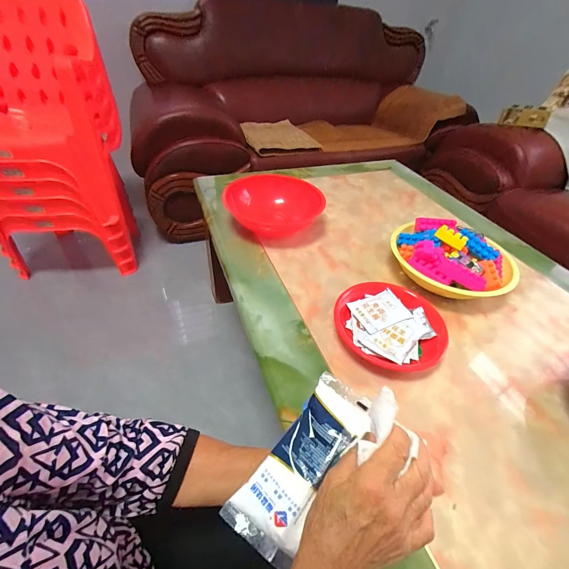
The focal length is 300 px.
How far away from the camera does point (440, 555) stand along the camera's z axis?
0.335 m

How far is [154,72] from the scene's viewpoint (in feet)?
5.224

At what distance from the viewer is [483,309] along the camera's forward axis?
62.0 centimetres

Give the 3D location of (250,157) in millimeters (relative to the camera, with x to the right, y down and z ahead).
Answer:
(-156, -587, 1398)

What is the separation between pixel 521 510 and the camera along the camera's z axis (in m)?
0.369

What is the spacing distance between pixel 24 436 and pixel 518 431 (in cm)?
58.0

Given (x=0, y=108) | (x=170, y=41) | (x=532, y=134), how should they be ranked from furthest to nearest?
(x=170, y=41) → (x=532, y=134) → (x=0, y=108)

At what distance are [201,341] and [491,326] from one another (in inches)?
36.75

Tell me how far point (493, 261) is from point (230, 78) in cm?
191.6

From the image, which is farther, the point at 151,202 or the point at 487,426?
the point at 151,202

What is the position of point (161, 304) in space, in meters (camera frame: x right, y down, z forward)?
(-0.525, 0.084, 1.299)

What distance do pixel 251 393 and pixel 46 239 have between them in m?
1.465

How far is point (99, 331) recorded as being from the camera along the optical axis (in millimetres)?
1236

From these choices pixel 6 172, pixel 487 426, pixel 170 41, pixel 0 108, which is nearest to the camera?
pixel 487 426

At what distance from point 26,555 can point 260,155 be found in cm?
141.2

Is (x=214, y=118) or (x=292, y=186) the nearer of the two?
(x=292, y=186)

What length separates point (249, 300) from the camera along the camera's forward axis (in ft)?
1.977

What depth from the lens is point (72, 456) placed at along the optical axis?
0.819ft

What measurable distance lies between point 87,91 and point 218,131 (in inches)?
18.97

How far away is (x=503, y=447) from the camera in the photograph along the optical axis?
421 millimetres

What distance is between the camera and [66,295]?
131.8cm

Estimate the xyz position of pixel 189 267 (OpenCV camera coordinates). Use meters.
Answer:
(-0.428, -0.076, 1.368)

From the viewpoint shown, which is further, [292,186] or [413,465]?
[292,186]
